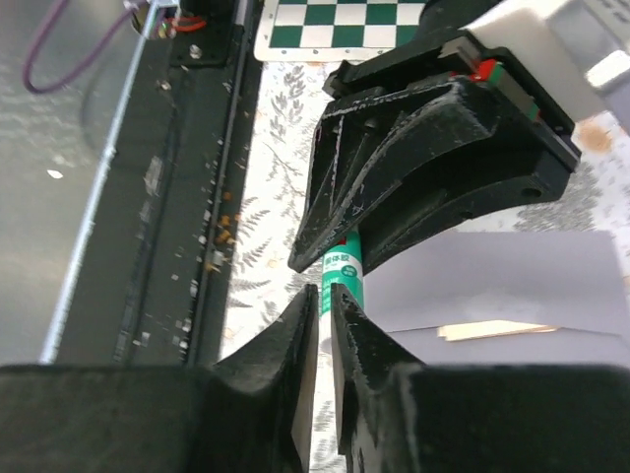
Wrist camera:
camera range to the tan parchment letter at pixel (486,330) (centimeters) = 34.6
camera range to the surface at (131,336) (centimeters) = 38.0
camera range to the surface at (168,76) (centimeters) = 50.3
